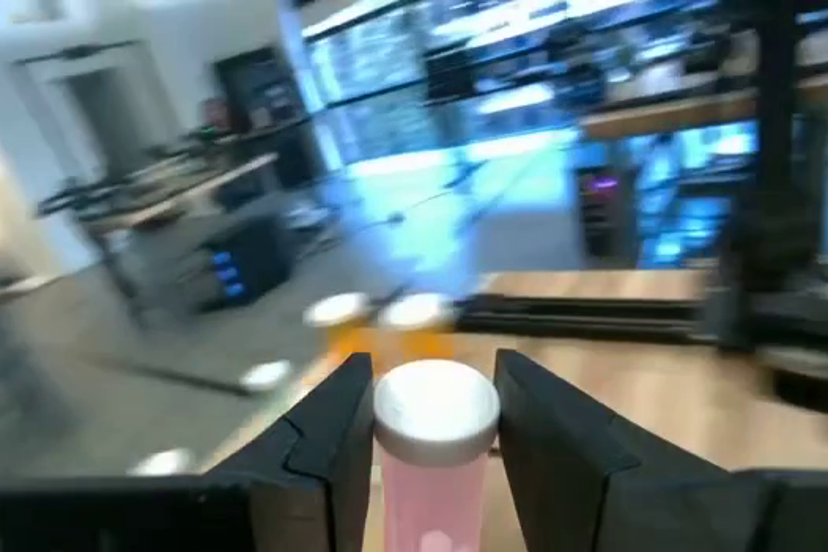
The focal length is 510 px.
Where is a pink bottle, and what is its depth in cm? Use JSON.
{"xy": [435, 395], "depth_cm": 10.6}
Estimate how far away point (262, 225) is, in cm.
339.7
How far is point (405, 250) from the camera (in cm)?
342.0
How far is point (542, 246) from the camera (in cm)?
283.5
